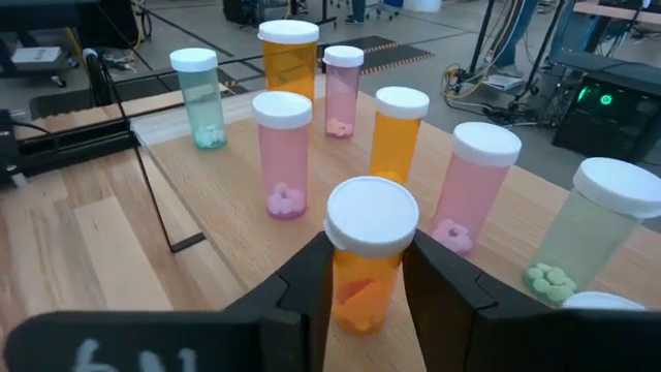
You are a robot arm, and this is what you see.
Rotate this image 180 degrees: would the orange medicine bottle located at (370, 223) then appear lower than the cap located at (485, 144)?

no

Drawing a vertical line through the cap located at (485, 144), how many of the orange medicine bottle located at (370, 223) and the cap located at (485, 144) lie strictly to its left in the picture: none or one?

one

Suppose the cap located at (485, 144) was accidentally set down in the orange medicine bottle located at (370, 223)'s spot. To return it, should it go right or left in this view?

right

